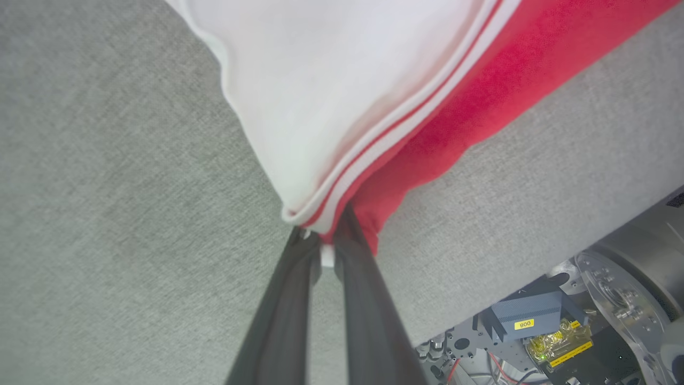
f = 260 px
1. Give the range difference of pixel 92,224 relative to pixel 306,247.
About 1.4 inches
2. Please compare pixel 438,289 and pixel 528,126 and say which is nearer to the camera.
Pixel 528,126
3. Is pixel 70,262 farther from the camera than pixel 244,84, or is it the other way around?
Pixel 70,262
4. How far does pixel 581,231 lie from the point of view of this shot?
About 5.3 inches
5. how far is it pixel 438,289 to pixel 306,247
About 3.8 inches
